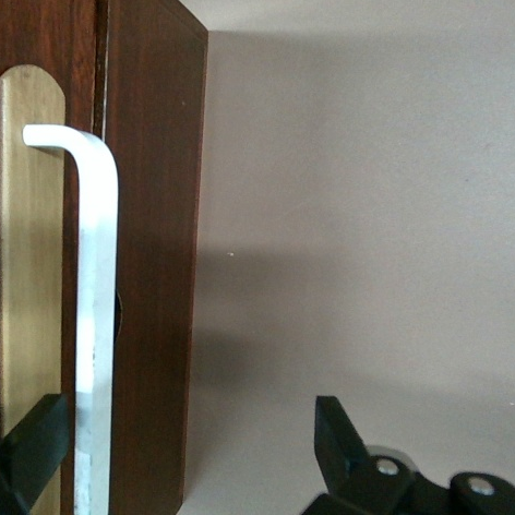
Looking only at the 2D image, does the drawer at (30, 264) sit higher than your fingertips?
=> Yes.
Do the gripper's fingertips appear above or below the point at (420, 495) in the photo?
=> Above.
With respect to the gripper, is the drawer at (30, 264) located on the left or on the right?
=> Left.
